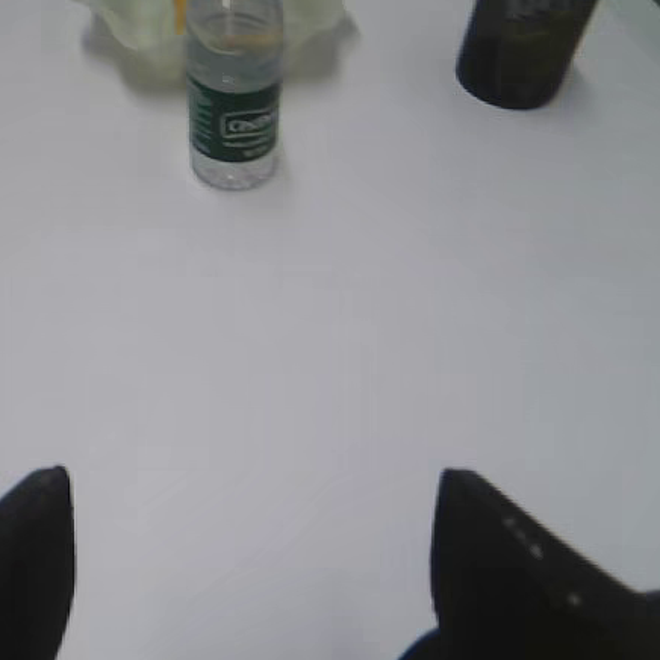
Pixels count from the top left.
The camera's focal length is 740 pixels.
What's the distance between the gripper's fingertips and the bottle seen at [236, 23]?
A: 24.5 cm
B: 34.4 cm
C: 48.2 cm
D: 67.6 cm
B
